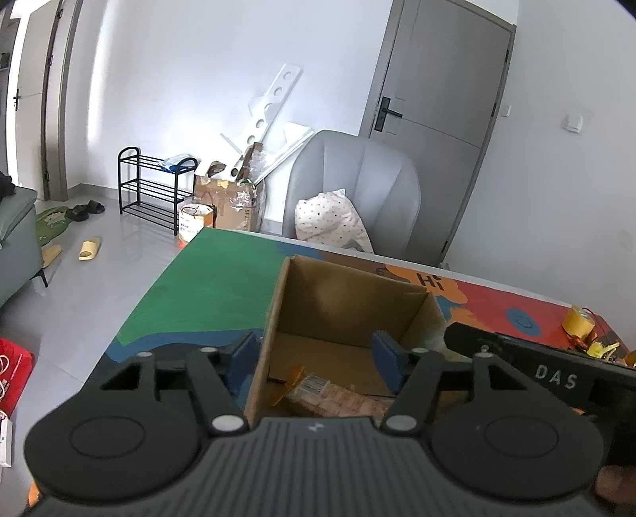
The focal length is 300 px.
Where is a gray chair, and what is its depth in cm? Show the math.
Position in the image: (353, 191)
Opposite edges: (288, 179), (421, 206)
Apparent size = √((421 − 288)² + (206 − 179)²) = 136 px
Actual size ≈ 45.9 cm
Depth = focal length × actual size ÷ apparent size = 300 × 45.9 ÷ 136 = 101.2 cm
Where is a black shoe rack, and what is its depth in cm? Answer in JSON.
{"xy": [153, 191], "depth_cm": 197.1}
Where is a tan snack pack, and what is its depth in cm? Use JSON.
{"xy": [329, 397], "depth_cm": 22.3}
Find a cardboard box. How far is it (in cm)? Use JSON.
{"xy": [341, 302], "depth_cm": 30.0}
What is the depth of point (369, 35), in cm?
138.4
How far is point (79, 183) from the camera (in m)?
1.961
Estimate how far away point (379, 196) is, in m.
1.025
